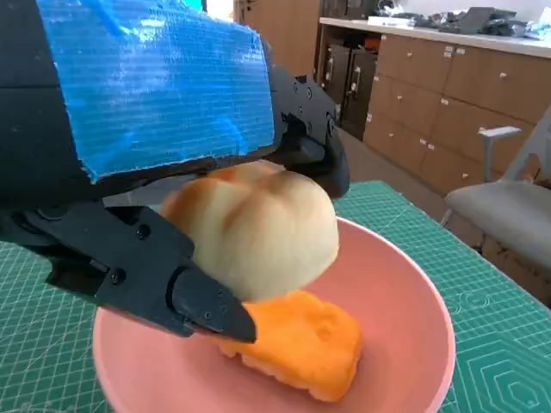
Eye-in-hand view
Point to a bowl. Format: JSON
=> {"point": [413, 301]}
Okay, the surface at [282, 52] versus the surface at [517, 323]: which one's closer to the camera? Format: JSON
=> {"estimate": "surface at [517, 323]"}
